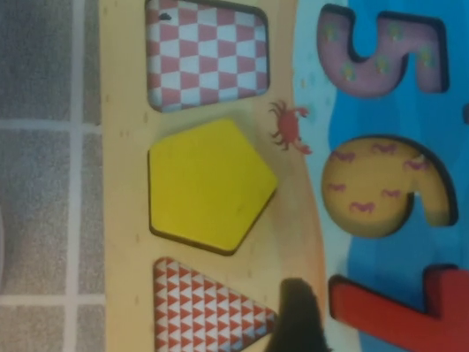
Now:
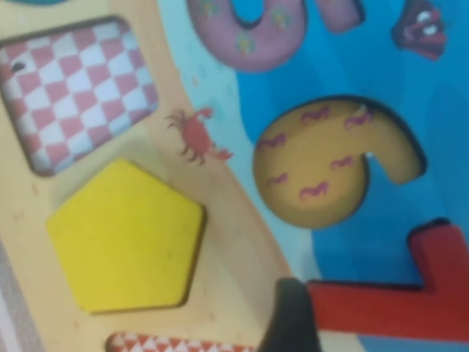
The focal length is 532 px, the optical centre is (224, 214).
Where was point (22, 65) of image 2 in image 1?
[168, 17]
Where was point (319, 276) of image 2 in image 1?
[345, 274]
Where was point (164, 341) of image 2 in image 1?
[199, 281]
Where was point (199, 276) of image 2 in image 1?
[250, 237]
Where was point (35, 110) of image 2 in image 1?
[165, 57]
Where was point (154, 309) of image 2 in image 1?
[205, 250]
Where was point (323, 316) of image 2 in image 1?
[339, 306]
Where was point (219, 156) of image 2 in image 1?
[300, 150]
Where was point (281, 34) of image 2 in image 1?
[379, 77]
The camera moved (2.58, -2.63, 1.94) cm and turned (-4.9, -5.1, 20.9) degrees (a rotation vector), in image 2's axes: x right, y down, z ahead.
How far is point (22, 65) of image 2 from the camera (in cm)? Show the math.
Match in image 1: (168, 17)
Lens distortion: small
Corrected for the turn = (168, 17) rotated by (4.9, 5.1, -20.9) degrees = (137, -7)
Parallax in x = 137 - 22 = 115 px
Pixels from centre = 137 - 224 = -87 px
Depth = (focal length × move right - pixels from centre × move ahead) / parallax = (532 × 2.58 - (-87) × 1.94) / 115 = (1372.56 - (-168.78)) / 115 = 1541.34 / 115 = 13.4 cm
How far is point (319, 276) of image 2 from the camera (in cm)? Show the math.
Match in image 1: (345, 274)
Lens distortion: small
Corrected for the turn = (345, 274) rotated by (4.9, 5.1, -20.9) degrees = (400, 173)
Parallax in y = 173 - 276 = -103 px
Pixels from centre = 173 - 214 = -41 px
Depth = (focal length × move down - pixels from centre × move ahead) / parallax = (532 × (-2.63) - (-41) × 1.94) / (-103) = (-1399.16 - (-79.54)) / (-103) = -1319.62 / (-103) = 12.8 cm
